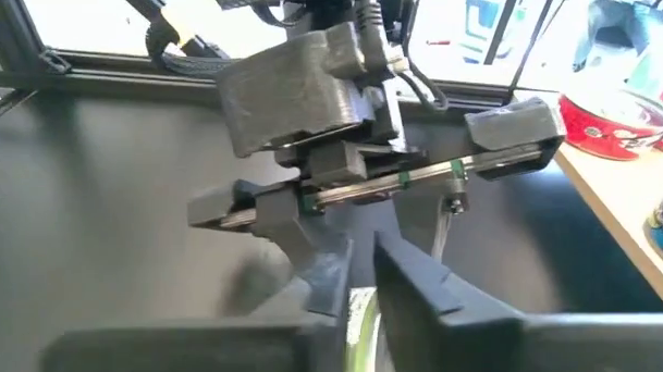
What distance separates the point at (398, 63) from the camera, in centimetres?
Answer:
13.8 centimetres
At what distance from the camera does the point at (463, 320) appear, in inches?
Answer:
2.2 inches
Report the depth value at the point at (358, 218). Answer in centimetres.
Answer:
28.3 centimetres
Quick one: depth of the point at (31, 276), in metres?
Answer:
0.220 metres
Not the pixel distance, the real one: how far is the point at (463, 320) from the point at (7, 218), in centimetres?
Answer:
32.5 centimetres
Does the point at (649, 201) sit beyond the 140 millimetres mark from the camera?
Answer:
Yes
